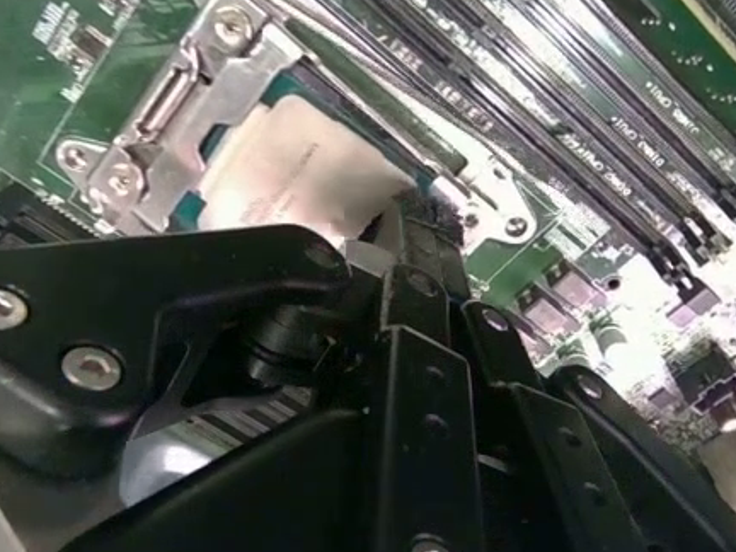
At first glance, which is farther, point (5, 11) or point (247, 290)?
point (5, 11)

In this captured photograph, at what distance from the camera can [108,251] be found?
0.284 ft

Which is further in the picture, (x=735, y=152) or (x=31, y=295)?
(x=735, y=152)

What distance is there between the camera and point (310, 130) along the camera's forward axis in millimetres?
150

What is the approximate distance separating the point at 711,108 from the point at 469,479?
112 millimetres

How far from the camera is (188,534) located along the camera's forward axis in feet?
0.20

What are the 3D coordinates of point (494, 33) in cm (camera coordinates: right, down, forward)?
(2.7, -5.2, 14.5)

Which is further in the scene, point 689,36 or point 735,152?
point 735,152

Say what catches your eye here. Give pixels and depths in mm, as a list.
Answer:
- cpu cover [193, 108]: 150 mm

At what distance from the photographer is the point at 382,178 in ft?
0.51

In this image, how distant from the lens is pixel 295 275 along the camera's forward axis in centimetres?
10.4

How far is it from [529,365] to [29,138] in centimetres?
12.7

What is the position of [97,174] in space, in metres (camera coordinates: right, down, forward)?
(-0.064, -0.024, 0.161)

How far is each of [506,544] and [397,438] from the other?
1.8 centimetres

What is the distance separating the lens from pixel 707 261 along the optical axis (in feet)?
0.52

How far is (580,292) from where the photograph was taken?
172 mm

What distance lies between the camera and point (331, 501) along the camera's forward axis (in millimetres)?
73

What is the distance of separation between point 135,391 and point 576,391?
0.07 meters
